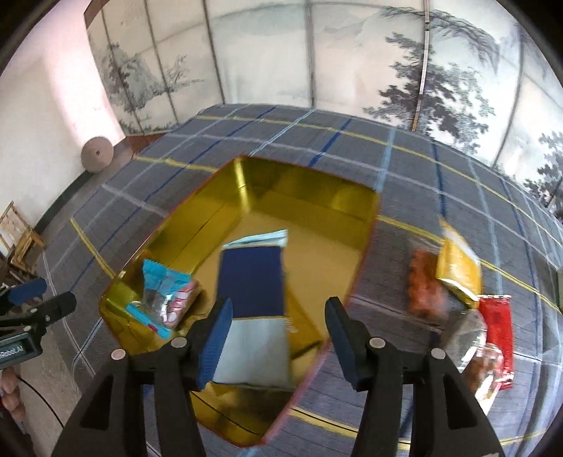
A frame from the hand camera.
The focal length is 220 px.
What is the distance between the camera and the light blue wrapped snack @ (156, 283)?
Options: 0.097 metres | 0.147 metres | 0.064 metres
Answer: 0.147 metres
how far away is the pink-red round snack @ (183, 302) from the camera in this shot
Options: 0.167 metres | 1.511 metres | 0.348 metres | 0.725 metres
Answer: 0.167 metres
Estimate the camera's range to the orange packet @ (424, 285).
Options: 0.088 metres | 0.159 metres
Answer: 0.159 metres
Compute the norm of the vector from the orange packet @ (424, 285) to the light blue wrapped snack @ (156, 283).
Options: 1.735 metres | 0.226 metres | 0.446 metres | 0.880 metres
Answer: 0.226 metres
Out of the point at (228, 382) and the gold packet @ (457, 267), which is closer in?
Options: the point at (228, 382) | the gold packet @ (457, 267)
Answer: the point at (228, 382)
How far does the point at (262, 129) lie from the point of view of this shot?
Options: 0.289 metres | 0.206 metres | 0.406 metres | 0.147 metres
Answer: 0.406 metres
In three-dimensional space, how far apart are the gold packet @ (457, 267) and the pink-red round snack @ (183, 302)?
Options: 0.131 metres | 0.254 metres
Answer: 0.254 metres
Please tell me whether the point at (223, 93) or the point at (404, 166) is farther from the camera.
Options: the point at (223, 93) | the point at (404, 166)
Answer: the point at (223, 93)
